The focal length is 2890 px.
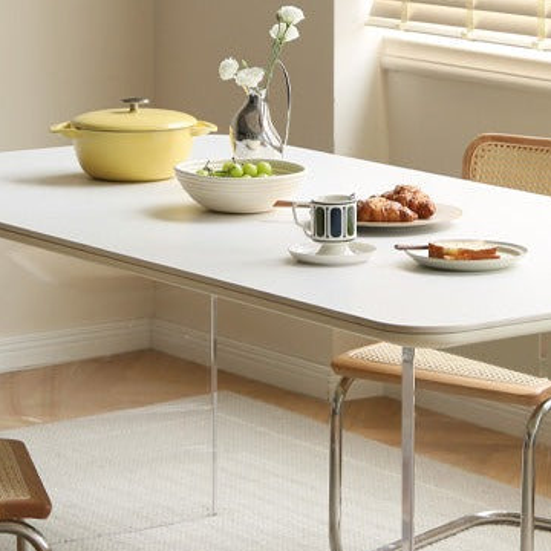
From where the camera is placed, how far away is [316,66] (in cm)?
749

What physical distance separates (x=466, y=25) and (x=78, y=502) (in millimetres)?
1742

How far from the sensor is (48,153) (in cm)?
578

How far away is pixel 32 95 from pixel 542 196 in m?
3.05

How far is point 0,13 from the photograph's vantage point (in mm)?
7822

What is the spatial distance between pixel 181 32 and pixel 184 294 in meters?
0.76

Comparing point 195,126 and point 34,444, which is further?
point 34,444

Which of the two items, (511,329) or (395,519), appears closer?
(511,329)

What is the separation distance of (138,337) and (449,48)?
1.70 metres

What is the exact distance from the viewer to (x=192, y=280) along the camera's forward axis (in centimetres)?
417

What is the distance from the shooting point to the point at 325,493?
628 centimetres

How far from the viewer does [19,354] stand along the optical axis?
26.6 ft

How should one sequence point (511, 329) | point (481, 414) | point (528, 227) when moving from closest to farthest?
point (511, 329)
point (528, 227)
point (481, 414)

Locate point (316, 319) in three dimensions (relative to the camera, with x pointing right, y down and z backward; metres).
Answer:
(0.05, 0.06, -3.87)

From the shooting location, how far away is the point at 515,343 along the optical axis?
13.6 ft

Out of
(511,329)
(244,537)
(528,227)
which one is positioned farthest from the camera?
(244,537)

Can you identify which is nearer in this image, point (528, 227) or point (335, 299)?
point (335, 299)

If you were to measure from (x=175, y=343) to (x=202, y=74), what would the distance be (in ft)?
2.69

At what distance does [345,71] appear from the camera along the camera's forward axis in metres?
7.41

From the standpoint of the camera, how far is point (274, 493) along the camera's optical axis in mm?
6290

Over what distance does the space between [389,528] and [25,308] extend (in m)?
2.42

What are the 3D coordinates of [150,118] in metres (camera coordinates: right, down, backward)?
(-0.23, -0.29, -5.30)

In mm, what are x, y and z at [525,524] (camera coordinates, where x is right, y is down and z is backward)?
(436, 434, -5021)
